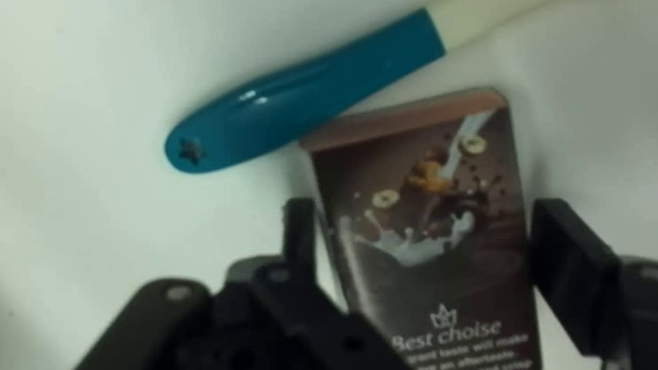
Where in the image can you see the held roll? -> Held roll not found
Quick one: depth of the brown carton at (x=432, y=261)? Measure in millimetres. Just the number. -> 157
